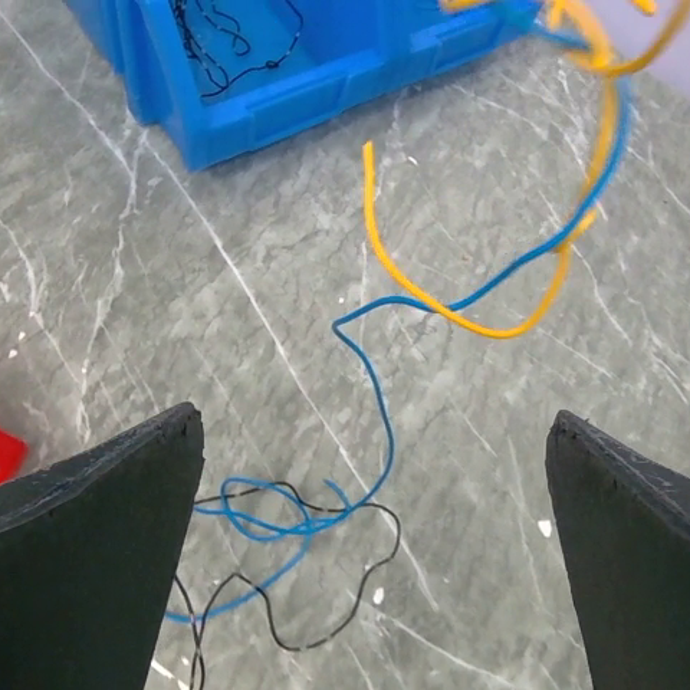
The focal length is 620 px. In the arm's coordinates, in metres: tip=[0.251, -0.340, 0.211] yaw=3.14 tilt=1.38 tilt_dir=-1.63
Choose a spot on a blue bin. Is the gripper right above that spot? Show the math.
Blue bin: pixel (246, 72)
Spot straight below the gripper: (284, 555)
Error right in the picture ≈ -0.060 m
Error up in the picture ≈ 0.316 m
Picture right, in the arm's axes = (cos(yaw), sin(yaw)) = (cos(3.14), sin(3.14)) = (-1.000, 0.002)
Picture up, in the arm's axes = (-sin(yaw), cos(yaw)) = (-0.002, -1.000)
Move = error right * picture right + error up * picture up = -0.060 * (-1.000, 0.002) + 0.316 * (-0.002, -1.000) = (0.059, -0.316) m
Target = tip + move = (0.251, -0.340) + (0.059, -0.316) = (0.310, -0.656) m
Distance to move = sqrt(0.059^2 + (-0.316)^2) = 0.321 m
Lined up (within 0.02 m)? 0.321 >= 0.02, so no
